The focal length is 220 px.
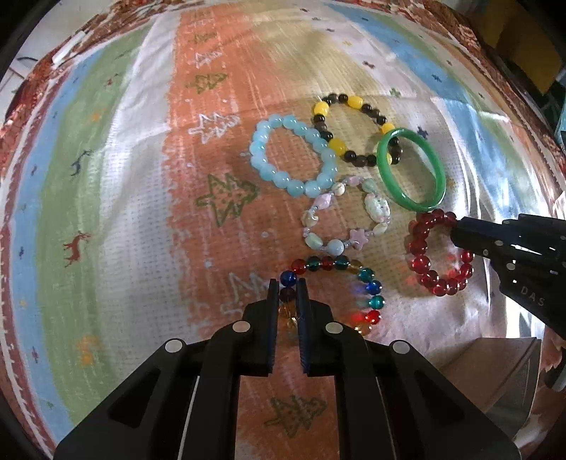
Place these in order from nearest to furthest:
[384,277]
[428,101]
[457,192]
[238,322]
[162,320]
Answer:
1. [238,322]
2. [162,320]
3. [384,277]
4. [457,192]
5. [428,101]

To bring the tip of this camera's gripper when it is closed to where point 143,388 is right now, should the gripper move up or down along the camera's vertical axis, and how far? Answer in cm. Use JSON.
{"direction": "down", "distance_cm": 1.6}

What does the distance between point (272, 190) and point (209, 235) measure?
49 millimetres

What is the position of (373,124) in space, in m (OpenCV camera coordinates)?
(0.077, -0.097, 0.165)

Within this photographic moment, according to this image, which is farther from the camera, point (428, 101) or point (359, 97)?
point (428, 101)

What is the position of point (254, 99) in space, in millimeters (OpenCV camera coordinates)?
(-28, -116, 162)

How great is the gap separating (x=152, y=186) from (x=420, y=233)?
0.646 ft

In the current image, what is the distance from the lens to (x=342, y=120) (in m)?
0.162

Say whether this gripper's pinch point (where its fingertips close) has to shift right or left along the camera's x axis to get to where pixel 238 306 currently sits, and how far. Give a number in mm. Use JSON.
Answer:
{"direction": "left", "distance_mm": 27}

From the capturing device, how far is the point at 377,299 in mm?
124

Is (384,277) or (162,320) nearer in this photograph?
(162,320)

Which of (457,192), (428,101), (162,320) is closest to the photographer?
(162,320)

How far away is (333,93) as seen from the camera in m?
0.163

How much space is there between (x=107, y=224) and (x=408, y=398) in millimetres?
193

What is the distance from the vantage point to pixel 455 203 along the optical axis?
152 millimetres

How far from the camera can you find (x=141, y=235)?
0.398 ft

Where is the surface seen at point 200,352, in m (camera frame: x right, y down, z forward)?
(-0.032, 0.044, 0.067)

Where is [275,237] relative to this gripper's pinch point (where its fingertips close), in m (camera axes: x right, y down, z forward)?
(-0.007, -0.033, 0.001)

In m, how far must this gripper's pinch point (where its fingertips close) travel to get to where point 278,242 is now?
0.030

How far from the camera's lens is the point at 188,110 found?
0.505 feet

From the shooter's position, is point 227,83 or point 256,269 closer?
point 256,269

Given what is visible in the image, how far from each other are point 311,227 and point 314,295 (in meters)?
0.042

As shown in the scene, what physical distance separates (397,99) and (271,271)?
8.39 inches

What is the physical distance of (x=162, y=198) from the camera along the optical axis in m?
0.130

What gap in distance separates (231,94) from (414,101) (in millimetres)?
197

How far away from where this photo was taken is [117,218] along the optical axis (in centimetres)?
12.2

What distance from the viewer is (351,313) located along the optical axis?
12.3cm
